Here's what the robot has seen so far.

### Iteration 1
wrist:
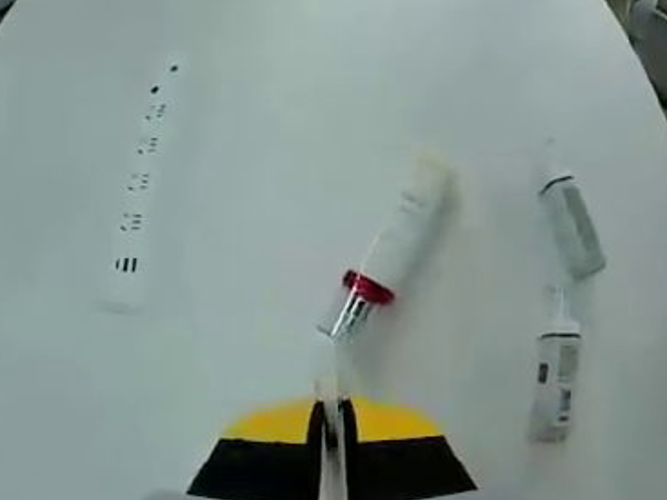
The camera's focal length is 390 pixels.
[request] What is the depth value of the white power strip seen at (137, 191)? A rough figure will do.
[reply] 34 cm
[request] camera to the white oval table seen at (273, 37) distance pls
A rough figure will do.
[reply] 38 cm
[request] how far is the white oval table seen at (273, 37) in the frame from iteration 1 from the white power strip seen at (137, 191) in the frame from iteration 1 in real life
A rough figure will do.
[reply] 22 cm
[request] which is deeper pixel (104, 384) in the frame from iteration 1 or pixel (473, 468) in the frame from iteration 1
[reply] Pixel (104, 384) in the frame from iteration 1

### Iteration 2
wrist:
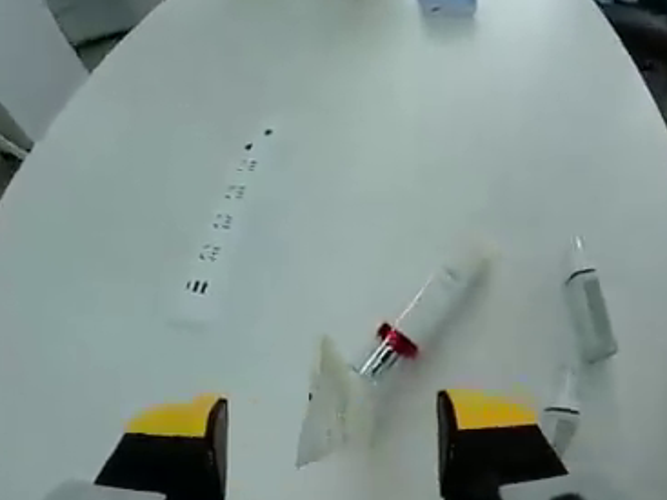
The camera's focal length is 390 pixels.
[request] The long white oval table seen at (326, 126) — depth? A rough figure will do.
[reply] 48 cm
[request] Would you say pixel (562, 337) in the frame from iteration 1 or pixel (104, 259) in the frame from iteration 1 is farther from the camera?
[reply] Pixel (104, 259) in the frame from iteration 1
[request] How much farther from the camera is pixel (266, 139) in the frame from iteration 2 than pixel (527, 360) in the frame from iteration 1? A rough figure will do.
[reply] 22 cm
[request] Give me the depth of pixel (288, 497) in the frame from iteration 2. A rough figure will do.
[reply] 28 cm
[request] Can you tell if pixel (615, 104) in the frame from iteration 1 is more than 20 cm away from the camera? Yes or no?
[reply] Yes
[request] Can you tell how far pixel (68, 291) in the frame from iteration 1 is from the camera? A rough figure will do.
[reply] 32 cm
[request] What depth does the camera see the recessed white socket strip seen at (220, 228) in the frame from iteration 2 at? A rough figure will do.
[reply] 43 cm
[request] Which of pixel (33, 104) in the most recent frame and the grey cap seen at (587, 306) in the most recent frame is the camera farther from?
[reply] Pixel (33, 104) in the most recent frame
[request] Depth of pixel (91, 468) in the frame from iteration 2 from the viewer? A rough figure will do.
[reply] 31 cm
